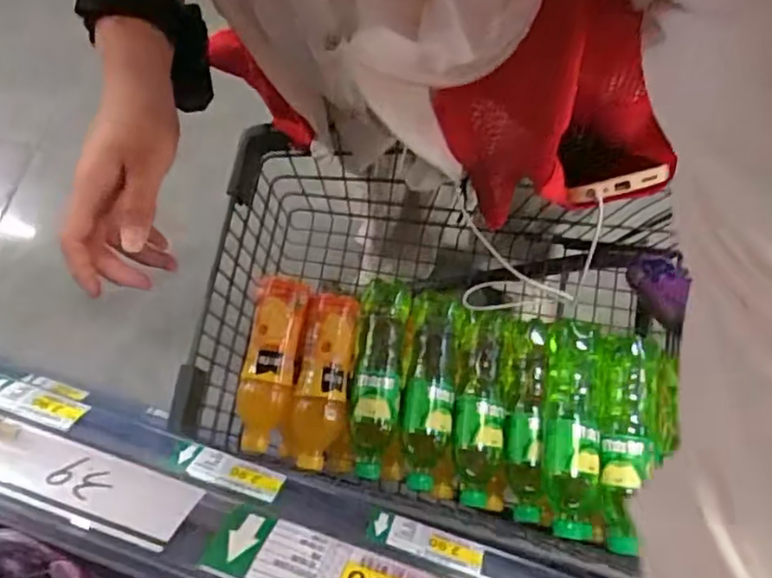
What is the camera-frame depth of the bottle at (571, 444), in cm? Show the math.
Edge pixels: (570, 318), (570, 540)
Physical span across the line of sight ≈ 25.0 cm
Apparent span = 540 - 318 = 222 px
Focal length ≈ 680 px
Distance from the camera = focal length * physical span / apparent span = 680 * 25.0 / 222 = 76.6 cm
